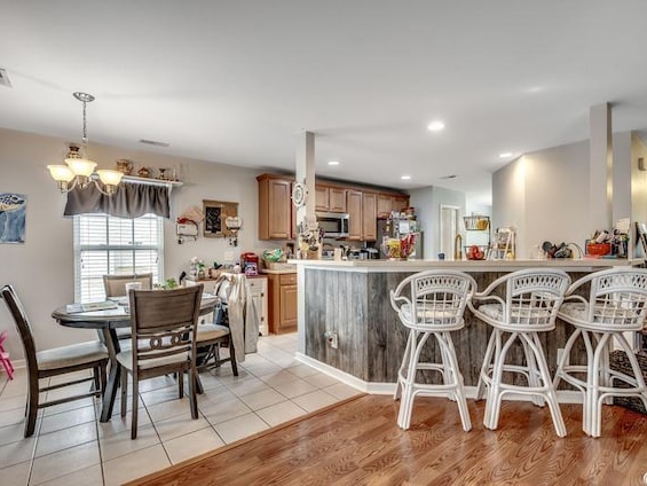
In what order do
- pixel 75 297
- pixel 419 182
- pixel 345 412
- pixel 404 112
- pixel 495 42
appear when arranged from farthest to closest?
1. pixel 419 182
2. pixel 75 297
3. pixel 404 112
4. pixel 345 412
5. pixel 495 42

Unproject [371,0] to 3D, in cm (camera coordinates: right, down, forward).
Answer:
(25, -122, 170)

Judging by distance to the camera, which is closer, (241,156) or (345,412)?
(345,412)

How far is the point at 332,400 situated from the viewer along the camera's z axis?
2679 mm

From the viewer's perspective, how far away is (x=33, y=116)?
325cm

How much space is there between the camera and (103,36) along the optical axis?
2.01 metres

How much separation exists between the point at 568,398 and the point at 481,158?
3.20 metres

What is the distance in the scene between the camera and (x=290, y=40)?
2.05 meters

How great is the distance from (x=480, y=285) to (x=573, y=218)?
86.3 inches

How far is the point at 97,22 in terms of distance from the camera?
189 centimetres

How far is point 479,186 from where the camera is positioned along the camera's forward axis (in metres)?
6.69

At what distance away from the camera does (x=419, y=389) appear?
2237mm

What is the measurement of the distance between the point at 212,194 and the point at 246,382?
2804 millimetres

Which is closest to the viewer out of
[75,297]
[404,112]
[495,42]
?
[495,42]

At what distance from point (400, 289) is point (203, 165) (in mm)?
3618

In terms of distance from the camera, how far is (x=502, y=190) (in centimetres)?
504

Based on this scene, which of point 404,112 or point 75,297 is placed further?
point 75,297

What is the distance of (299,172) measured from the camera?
3824mm

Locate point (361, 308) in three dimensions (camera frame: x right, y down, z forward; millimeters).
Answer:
(325, 556, 2847)

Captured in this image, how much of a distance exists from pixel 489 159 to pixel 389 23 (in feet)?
11.3

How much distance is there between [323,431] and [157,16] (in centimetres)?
264

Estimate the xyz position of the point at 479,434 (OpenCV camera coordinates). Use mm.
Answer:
(1003, 1231, 2131)

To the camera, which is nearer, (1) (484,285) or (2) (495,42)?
(2) (495,42)
